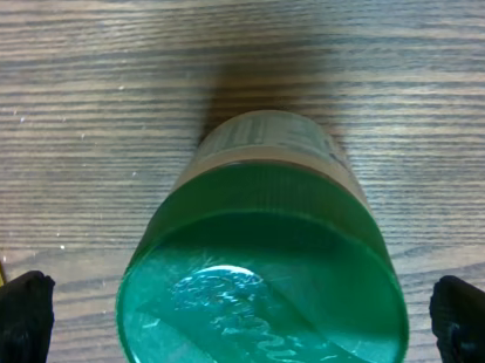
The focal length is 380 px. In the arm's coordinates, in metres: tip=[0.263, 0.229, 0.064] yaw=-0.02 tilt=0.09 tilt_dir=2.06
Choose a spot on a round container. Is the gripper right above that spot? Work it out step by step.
Round container: at (260, 287)
Going straight down, the gripper lands at: (250, 294)
Error right in the picture ≈ 0.004 m
Error up in the picture ≈ 0.018 m
Picture right, in the arm's axes = (cos(yaw), sin(yaw)) = (cos(-0.02), sin(-0.02)) = (1.000, -0.020)
Picture up, in the arm's axes = (-sin(yaw), cos(yaw)) = (0.020, 1.000)
Move = error right · picture right + error up · picture up = 0.004 · (1.000, -0.020) + 0.018 · (0.020, 1.000) = (0.004, 0.018) m
Target = tip + move = (0.263, 0.229) + (0.004, 0.018) = (0.267, 0.247) m
Distance to move = √(0.004² + 0.018²) = 0.018 m
Lined up (within 0.02 m)? 0.018 < 0.02, so yes
